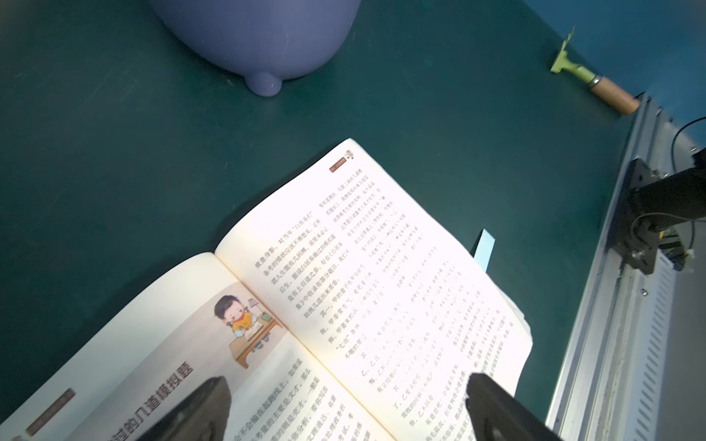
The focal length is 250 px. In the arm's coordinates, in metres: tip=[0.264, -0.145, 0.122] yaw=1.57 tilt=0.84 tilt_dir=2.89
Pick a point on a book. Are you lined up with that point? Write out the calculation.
Book: at (322, 331)
Where the gripper would land, going straight down: (317, 345)
Offset right in the image ≈ 0.003 m
Offset up in the image ≈ 0.008 m
Image right, in the arm's axes = (cos(yaw), sin(yaw)) = (cos(1.57), sin(1.57)) = (0.001, 1.000)
Image up, in the arm's axes = (-sin(yaw), cos(yaw)) = (-1.000, 0.001)
Move = offset right · image right + offset up · image up = 0.003 · (0.001, 1.000) + 0.008 · (-1.000, 0.001) = (-0.008, 0.003) m
New position = tip + move = (0.264, -0.145) + (-0.008, 0.003) = (0.256, -0.142) m
Distance to move = √((-0.008)² + 0.003²) = 0.009 m
Lined up (within 0.02 m)? 0.009 < 0.02, so yes
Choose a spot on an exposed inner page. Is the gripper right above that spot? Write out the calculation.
Exposed inner page: at (373, 285)
Where the gripper would land, going straight down: (317, 345)
Offset right in the image ≈ 0.044 m
Offset up in the image ≈ 0.040 m
Image right, in the arm's axes = (cos(yaw), sin(yaw)) = (cos(1.57), sin(1.57)) = (0.001, 1.000)
Image up, in the arm's axes = (-sin(yaw), cos(yaw)) = (-1.000, 0.001)
Move = offset right · image right + offset up · image up = 0.044 · (0.001, 1.000) + 0.040 · (-1.000, 0.001) = (-0.040, 0.044) m
New position = tip + move = (0.264, -0.145) + (-0.040, 0.044) = (0.224, -0.101) m
Distance to move = √((-0.040)² + 0.044²) = 0.059 m
Lined up (within 0.02 m)? 0.059 ≥ 0.02, so no
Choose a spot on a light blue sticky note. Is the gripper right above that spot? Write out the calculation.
Light blue sticky note: at (486, 241)
Where the gripper would land, going straight down: (317, 345)
Offset right in the image ≈ 0.183 m
Offset up in the image ≈ 0.090 m
Image right, in the arm's axes = (cos(yaw), sin(yaw)) = (cos(1.57), sin(1.57)) = (0.001, 1.000)
Image up, in the arm's axes = (-sin(yaw), cos(yaw)) = (-1.000, 0.001)
Move = offset right · image right + offset up · image up = 0.183 · (0.001, 1.000) + 0.090 · (-1.000, 0.001) = (-0.090, 0.183) m
New position = tip + move = (0.264, -0.145) + (-0.090, 0.183) = (0.174, 0.038) m
Distance to move = √((-0.090)² + 0.183²) = 0.204 m
Lined up (within 0.02 m)? 0.204 ≥ 0.02, so no
